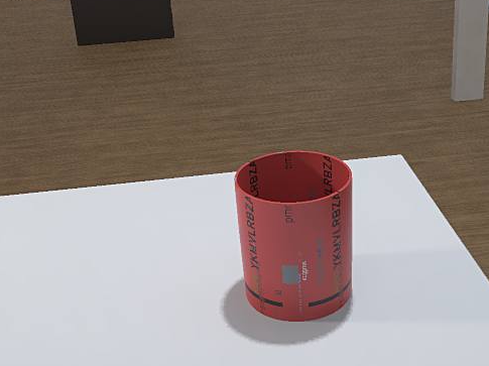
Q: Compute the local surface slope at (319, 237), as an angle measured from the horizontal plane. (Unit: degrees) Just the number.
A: 89
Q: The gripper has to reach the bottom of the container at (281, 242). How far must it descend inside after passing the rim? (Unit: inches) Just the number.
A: 4
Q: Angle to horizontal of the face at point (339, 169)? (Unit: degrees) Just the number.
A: 89
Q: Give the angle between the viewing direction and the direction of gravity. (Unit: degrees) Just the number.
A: 63
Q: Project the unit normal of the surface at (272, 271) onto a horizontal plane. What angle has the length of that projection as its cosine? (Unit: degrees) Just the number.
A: 1
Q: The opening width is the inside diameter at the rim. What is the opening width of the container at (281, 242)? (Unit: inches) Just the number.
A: 3
